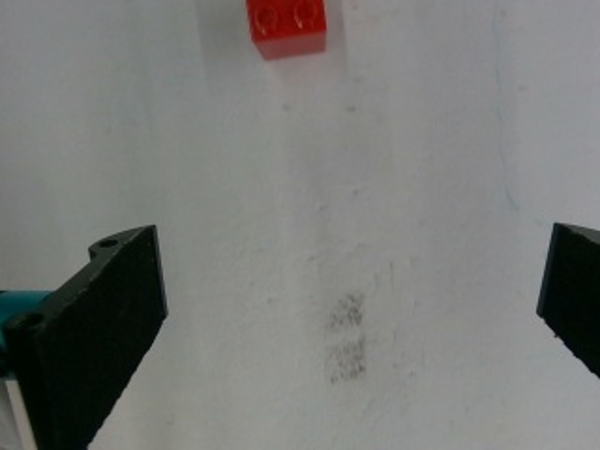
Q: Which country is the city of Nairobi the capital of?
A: Nairobi is the capital of Kenya.
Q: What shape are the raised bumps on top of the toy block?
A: The raised bumps are round.
Q: Compared with the brick located at (287, 25), is the surface at (195, 109) closer to the camera? Answer in JSON.
A: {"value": false}
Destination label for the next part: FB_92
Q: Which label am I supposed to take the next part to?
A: The next part should go to FB_92.
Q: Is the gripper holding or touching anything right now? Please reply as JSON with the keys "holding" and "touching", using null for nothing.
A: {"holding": null, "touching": null}
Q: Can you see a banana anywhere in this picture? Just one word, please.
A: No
